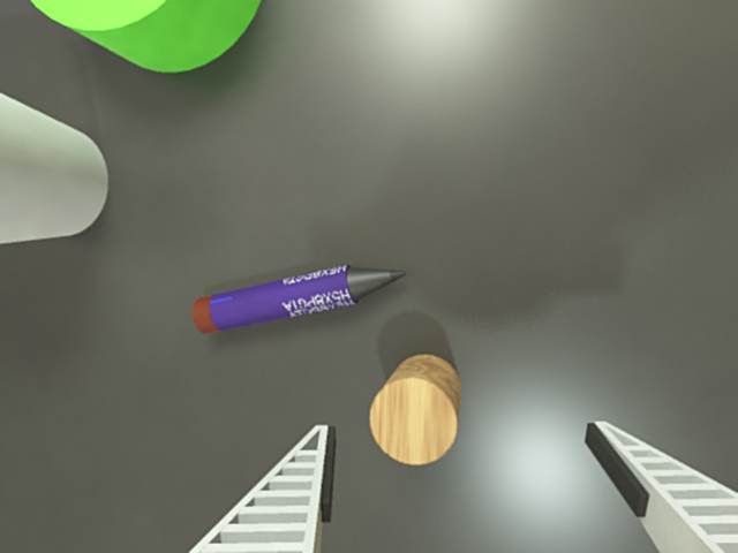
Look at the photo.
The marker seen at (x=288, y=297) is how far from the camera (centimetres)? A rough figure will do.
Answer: roughly 22 cm
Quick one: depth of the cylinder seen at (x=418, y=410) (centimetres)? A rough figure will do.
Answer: roughly 18 cm
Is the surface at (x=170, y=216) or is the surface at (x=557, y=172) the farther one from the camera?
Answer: the surface at (x=170, y=216)
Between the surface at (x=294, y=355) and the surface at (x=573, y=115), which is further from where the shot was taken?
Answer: the surface at (x=294, y=355)
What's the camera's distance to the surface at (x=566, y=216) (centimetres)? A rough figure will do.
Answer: roughly 21 cm
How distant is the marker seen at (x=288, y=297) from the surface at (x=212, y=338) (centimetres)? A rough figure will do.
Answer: roughly 6 cm
